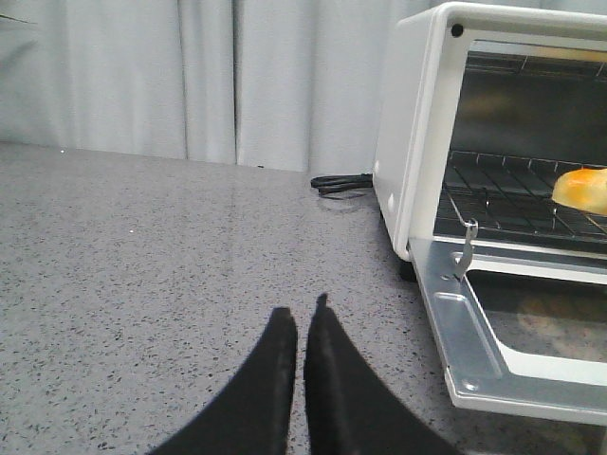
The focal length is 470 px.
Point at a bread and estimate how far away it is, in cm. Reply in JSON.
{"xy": [584, 187], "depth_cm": 31.7}
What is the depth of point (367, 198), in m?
0.572
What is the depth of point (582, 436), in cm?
22.9
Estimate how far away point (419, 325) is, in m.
0.313
